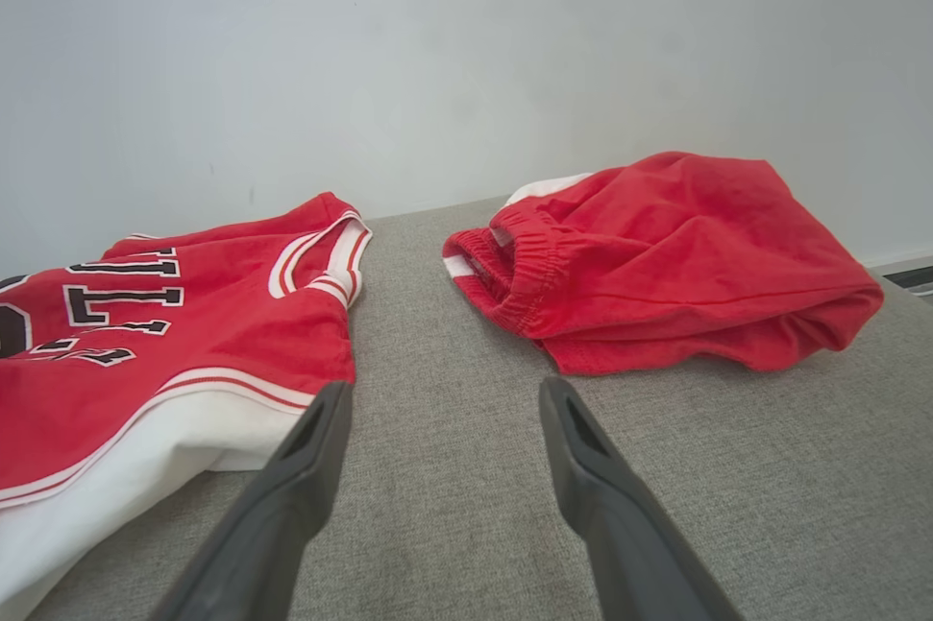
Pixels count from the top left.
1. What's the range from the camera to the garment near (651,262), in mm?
It's roughly 196 millimetres from the lens.
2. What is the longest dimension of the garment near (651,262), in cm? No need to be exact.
Somewhere around 19 centimetres.
